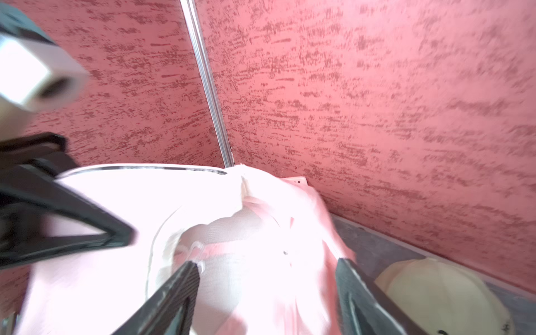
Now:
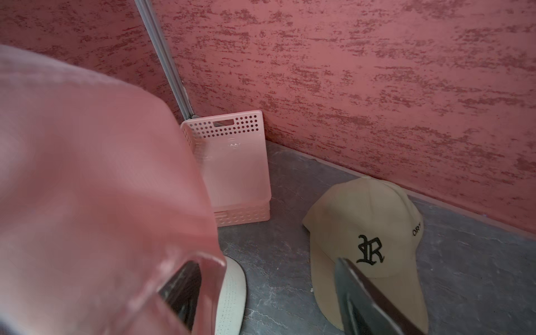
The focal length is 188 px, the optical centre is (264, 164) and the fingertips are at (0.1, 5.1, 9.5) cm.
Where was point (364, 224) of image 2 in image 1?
[442, 319]
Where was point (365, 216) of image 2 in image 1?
[442, 309]
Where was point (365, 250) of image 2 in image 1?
out of view
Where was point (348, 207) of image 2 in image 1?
[419, 296]
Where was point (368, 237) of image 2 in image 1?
[449, 333]
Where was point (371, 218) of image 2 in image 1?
[450, 312]
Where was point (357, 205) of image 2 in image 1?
[428, 293]
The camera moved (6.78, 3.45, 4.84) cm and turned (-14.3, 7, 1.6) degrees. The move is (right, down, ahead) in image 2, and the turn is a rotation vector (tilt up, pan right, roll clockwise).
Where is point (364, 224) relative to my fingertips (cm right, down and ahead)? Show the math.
Same point in image 1: (442, 319)
Lens distortion: small, but non-square pixels can throw off triangulation
Depth by eye ≈ 30.1 cm
Right of the camera ≈ 16.0 cm
Down from the camera ≈ 9.1 cm
Offset = (right, down, depth) - fingertips = (16.0, 9.1, 30.1) - (0.1, 5.1, 9.5) = (15.9, 4.0, 20.6) cm
If I closed now, would that point be between the fingertips? no
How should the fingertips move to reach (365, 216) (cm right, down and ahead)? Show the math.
Same point in image 1: (442, 309)
Lens distortion: small
Without the rotation = (442, 309) rotated by (14.3, -7, -1.6) degrees = (387, 233)
Shift in x = 387 - 365 = 22 px
Pixels from centre = 387 - 264 = 123 px
Depth = (focal length * move right - pixels from centre * move ahead) / shift = (188 * 6.78 - 123 * 4.84) / 22 = (1274.64 - 595.32) / 22 = 679.32 / 22 = 30.9 cm
Right of the camera ≈ 16.6 cm
Down from the camera ≈ 8.1 cm
Offset = (right, down, depth) - fingertips = (16.6, 8.1, 30.9) - (0.1, 5.1, 9.5) = (16.5, 3.0, 21.4) cm
If I closed now, would that point be between the fingertips? no
